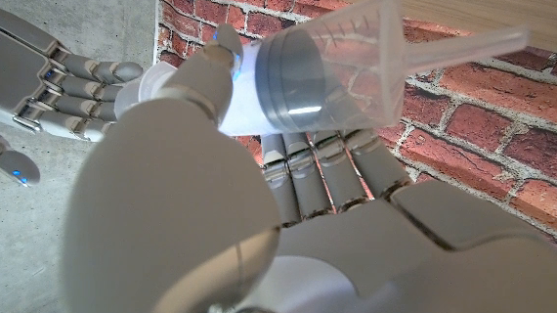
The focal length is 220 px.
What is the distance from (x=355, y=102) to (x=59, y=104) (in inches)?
11.20

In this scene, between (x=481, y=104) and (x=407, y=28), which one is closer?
(x=481, y=104)

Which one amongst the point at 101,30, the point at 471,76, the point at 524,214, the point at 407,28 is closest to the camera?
the point at 524,214

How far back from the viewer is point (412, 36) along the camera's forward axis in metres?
0.463

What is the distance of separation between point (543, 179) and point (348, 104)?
18.57 inches

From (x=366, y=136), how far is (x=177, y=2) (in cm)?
103.0

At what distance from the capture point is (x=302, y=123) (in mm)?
113

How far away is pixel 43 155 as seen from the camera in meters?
0.751

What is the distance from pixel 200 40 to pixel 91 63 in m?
0.687

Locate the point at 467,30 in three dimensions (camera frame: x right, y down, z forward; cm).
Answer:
(36.0, -21.8, 40.8)

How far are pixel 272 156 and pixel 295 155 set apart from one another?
0.047 feet

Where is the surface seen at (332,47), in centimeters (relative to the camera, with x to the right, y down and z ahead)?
(2.4, -4.3, 9.5)

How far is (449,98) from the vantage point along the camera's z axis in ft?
1.351

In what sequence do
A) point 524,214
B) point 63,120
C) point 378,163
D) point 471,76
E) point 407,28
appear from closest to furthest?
1. point 378,163
2. point 63,120
3. point 524,214
4. point 471,76
5. point 407,28

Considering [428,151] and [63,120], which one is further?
[428,151]

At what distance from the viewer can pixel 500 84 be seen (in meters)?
0.376

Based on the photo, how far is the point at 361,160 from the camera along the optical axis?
0.107 m

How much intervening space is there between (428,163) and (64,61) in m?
0.564

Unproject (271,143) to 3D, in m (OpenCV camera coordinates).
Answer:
(-0.004, -0.007, 0.133)

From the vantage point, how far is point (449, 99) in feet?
1.353

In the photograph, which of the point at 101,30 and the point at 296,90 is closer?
the point at 296,90

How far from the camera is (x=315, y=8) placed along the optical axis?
597mm

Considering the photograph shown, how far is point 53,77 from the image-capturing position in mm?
230
